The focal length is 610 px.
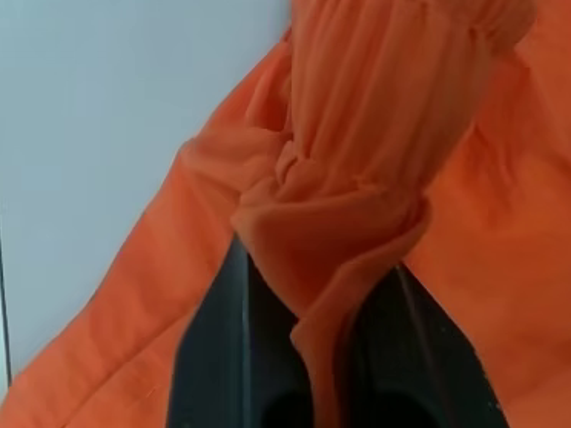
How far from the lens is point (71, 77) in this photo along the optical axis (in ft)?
0.889

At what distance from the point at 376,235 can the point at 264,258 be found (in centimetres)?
1.3

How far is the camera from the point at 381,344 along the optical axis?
64 mm

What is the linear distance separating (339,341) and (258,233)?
15mm

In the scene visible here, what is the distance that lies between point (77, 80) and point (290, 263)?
0.770 feet

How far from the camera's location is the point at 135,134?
258 mm

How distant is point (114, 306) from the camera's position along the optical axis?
7.85 inches

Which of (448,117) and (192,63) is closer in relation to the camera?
(448,117)

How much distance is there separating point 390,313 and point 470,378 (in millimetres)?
10

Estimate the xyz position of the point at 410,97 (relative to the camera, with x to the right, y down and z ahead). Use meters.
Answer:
(0.013, -0.012, 0.064)

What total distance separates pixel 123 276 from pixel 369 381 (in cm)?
15.5

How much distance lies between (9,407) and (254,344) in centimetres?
17.8

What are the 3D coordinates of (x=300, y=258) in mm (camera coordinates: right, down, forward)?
(1, 5, 66)

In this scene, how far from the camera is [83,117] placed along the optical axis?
0.874 ft

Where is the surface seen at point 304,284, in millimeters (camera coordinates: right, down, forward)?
(2, 8, 67)

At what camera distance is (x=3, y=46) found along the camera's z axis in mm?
284

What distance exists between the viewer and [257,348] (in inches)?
2.41

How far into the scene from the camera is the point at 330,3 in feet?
0.214

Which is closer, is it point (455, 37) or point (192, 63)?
point (455, 37)

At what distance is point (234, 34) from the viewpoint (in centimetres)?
25.4
